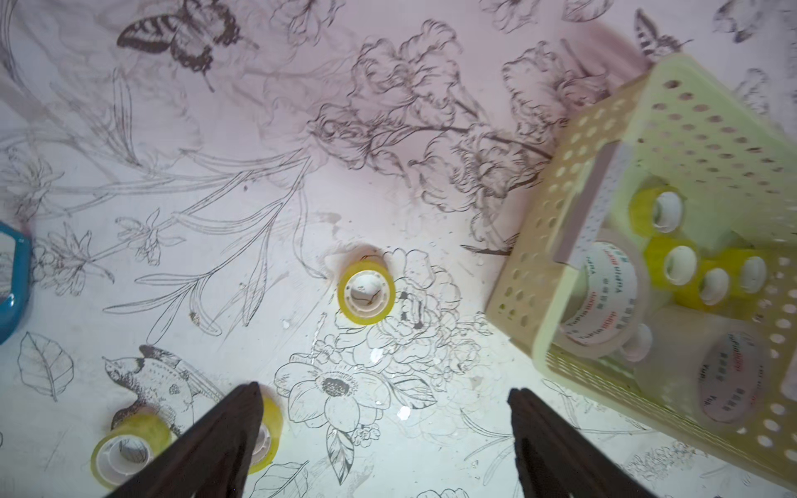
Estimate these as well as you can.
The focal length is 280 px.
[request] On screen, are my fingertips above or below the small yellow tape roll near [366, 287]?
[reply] below
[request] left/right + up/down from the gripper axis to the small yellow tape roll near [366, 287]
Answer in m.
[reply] left: 0.015 meters; down: 0.051 meters
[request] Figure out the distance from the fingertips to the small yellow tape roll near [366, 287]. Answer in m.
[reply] 0.145 meters
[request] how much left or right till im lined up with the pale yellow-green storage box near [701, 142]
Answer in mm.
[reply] right: 241 millimeters
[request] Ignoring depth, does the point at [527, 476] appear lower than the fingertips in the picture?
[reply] yes
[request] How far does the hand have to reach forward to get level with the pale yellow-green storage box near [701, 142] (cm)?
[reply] 15.8 centimeters
